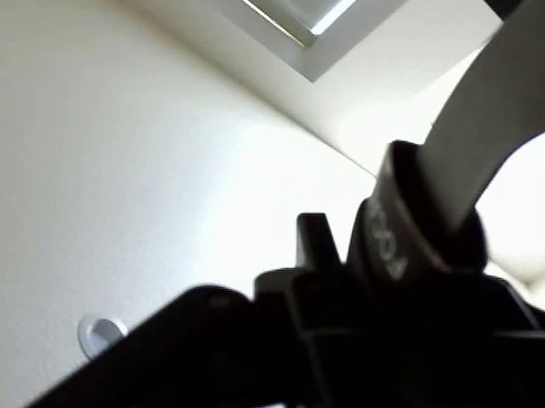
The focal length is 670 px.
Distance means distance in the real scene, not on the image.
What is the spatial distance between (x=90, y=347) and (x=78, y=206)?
53.2 centimetres

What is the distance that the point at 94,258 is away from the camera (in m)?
2.18

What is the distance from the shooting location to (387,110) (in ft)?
12.89

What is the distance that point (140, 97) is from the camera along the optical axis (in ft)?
9.72

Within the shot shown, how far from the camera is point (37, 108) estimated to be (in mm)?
2422

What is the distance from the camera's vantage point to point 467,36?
3.51 meters

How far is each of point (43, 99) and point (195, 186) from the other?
726 millimetres

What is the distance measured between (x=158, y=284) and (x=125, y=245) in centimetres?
17.9

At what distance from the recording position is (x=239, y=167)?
323.3 centimetres

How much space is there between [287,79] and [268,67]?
0.13m

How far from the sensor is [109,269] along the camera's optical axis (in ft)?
7.21

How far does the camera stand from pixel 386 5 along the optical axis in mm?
3456

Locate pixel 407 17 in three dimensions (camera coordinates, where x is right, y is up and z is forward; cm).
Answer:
(68.7, 95.5, 344.2)

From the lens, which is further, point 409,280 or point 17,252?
point 17,252

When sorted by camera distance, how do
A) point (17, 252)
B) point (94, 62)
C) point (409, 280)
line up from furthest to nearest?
point (94, 62) > point (17, 252) > point (409, 280)

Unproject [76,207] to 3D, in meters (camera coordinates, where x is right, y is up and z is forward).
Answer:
(-0.666, -0.011, 2.259)
